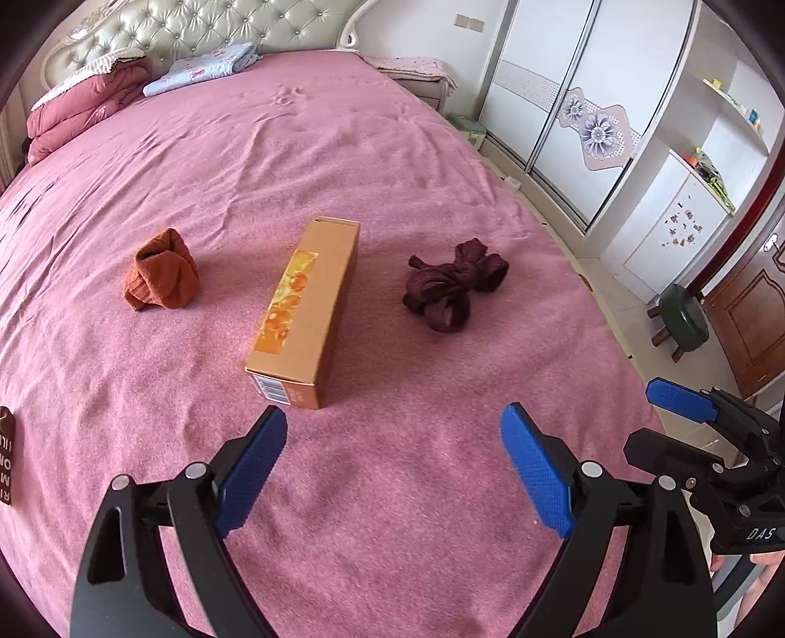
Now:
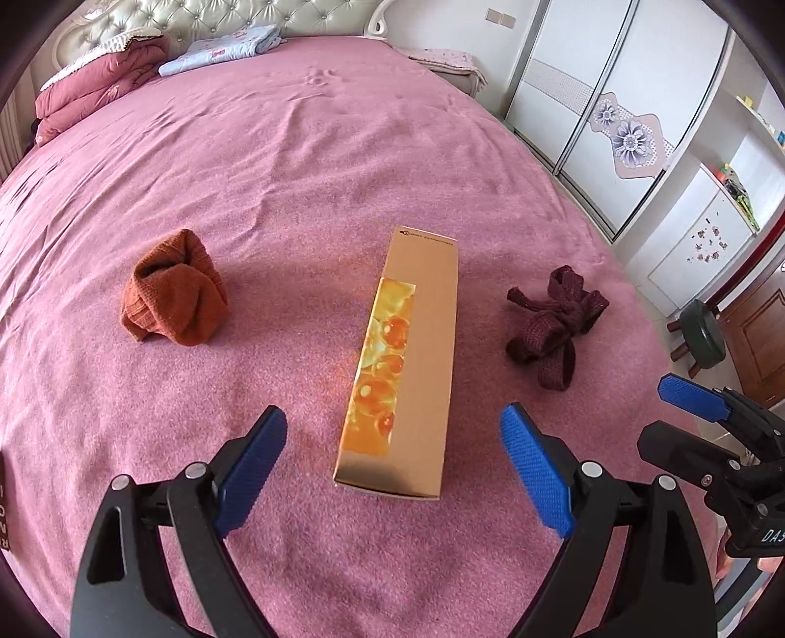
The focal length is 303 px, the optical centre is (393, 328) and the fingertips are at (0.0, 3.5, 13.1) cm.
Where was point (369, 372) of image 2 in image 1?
[277, 305]
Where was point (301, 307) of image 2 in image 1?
[250, 280]
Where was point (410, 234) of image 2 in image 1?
[322, 221]
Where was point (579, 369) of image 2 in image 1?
[480, 320]
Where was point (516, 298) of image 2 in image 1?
[414, 264]
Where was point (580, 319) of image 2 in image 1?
[473, 276]
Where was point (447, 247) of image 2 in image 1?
[349, 227]
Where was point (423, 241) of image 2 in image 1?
[331, 225]
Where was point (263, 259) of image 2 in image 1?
[226, 249]
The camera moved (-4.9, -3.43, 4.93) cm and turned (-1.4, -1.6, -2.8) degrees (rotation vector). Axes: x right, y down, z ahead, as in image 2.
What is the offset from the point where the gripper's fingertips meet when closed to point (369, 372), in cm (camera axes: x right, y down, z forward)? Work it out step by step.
Same point in image 1: (277, 305)
Lens distortion: too large to triangulate
Depth: about 10.6 cm
Right of the camera = (x - centre x) * depth / focal length = (369 - 393) * 10.6 / 303 = -0.8 cm
Down from the camera = (y - centre y) * depth / focal length = (372 - 328) * 10.6 / 303 = 1.5 cm
Offset = (right, down, depth) - fingertips = (-0.8, 1.5, 10.6) - (0.0, 3.5, 13.1) = (-0.8, -2.0, -2.5) cm
Is that point where the fingertips would close? no
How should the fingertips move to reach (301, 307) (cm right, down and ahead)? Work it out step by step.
Same point in image 1: (250, 280)
Lens distortion: too large to triangulate
Depth: about 15.7 cm
Right of the camera: about -5.0 cm
Down from the camera: about -1.1 cm
Offset = (right, down, depth) - fingertips = (-5.0, -1.1, 15.7) - (0.0, 3.5, 13.1) = (-5.0, -4.6, 2.6) cm
Is that point where the fingertips would close? no
